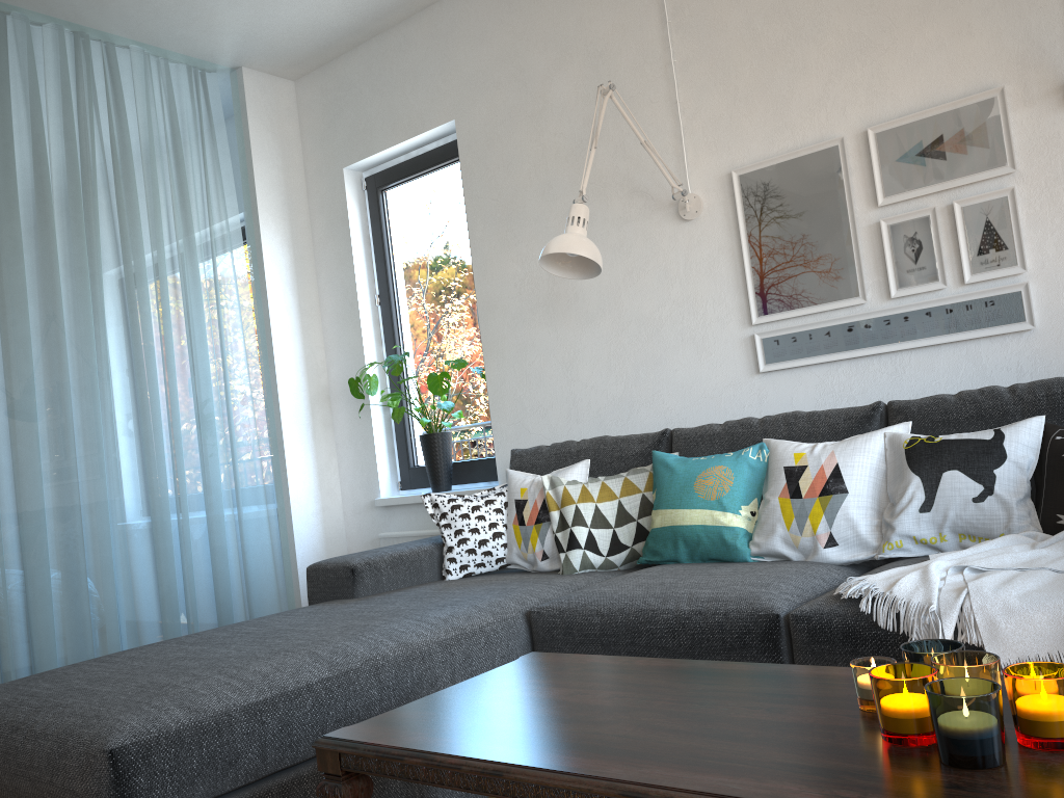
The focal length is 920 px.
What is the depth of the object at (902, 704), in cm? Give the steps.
Opposite edges: (902, 662), (902, 745)
Actual size ≈ 10.1 cm
Size in the image = 745 - 662 = 83 px
Distance = focal length * actual size / size in the image = 920 * 10.1 / 83 = 112.0 cm
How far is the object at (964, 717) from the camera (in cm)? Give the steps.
Opposite edges: (964, 677), (964, 768)
Actual size ≈ 10.2 cm
Size in the image = 768 - 677 = 91 px
Distance = focal length * actual size / size in the image = 920 * 10.2 / 91 = 103.1 cm
